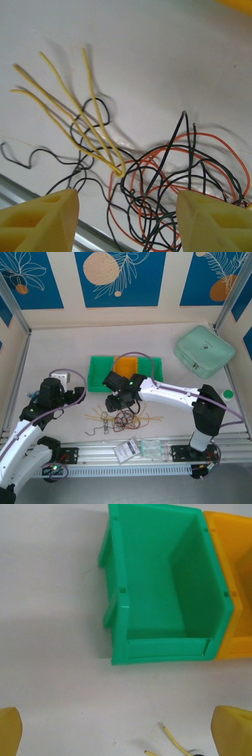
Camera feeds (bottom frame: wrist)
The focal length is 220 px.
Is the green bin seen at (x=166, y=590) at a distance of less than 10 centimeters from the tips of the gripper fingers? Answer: Nope
